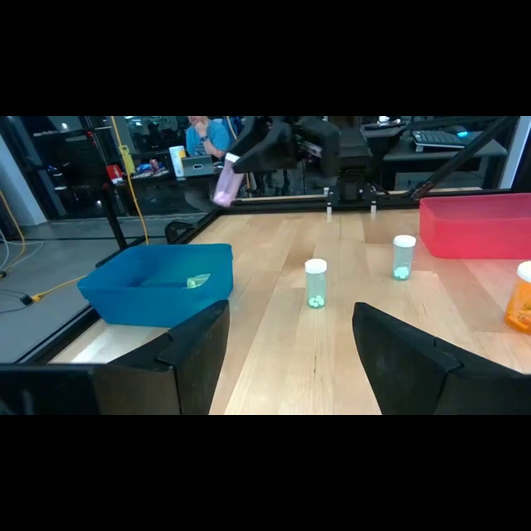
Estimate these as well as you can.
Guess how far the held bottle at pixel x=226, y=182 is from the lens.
The held bottle at pixel x=226, y=182 sits about 33.1 cm away.
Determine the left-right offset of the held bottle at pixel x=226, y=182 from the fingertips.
6.3 cm to the left to line up with the held bottle at pixel x=226, y=182.
